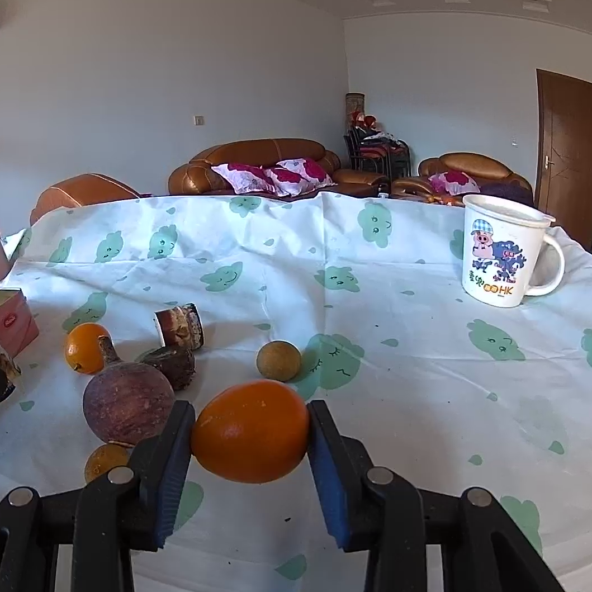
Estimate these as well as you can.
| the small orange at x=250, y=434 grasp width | 3.6 centimeters |
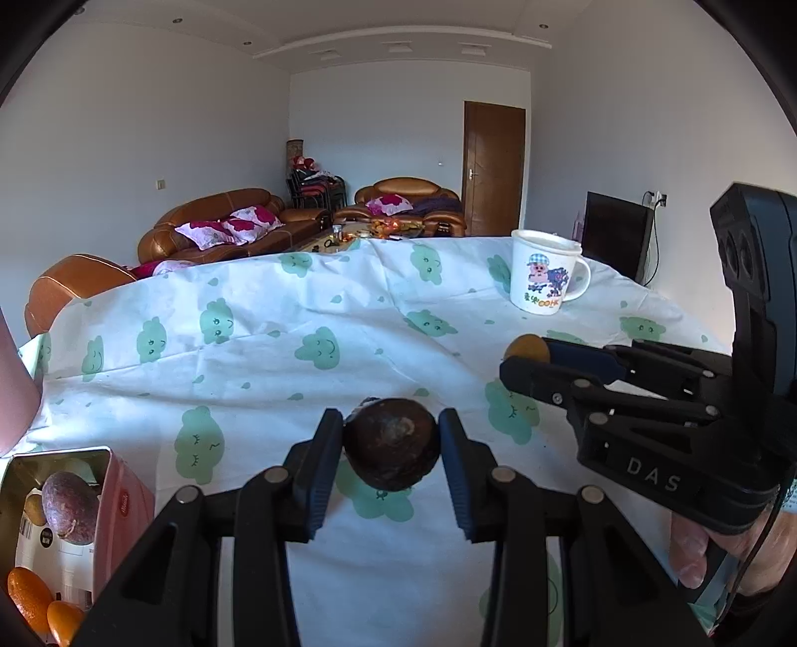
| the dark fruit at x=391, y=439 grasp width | 3.7 centimeters |
